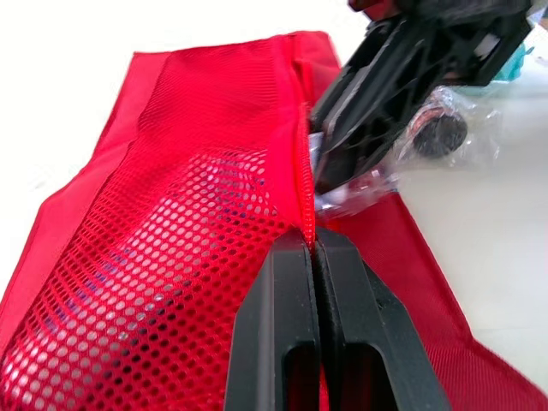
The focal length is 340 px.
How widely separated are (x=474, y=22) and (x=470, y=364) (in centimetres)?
12.1

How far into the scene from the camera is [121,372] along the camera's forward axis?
9.4 centimetres

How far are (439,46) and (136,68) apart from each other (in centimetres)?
24.0

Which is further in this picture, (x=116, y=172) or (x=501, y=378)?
(x=116, y=172)

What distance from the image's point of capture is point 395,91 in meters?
0.12

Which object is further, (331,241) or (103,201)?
(103,201)

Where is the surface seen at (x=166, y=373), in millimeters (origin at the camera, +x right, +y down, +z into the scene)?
(-30, 45, 90)

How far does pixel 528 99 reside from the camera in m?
0.20

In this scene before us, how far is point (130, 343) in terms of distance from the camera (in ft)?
0.33

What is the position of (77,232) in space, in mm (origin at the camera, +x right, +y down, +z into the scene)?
(-83, 11, 141)

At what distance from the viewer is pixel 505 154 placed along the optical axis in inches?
6.94

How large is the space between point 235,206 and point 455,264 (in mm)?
91

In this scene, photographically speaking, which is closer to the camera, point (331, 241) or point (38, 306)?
point (331, 241)

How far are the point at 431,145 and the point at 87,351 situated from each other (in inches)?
7.27

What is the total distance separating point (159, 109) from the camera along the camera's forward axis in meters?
0.21

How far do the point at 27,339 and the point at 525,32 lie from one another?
0.21m

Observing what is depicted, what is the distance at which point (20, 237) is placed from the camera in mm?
163

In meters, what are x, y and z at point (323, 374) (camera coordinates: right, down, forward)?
(0.009, 0.032, 0.063)

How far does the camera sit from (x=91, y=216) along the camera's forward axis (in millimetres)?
146

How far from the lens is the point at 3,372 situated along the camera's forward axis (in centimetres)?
10.3

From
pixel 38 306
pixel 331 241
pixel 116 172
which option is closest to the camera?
pixel 331 241

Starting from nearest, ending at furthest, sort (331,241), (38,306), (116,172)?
(331,241)
(38,306)
(116,172)

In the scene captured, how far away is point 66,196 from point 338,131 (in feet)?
0.47
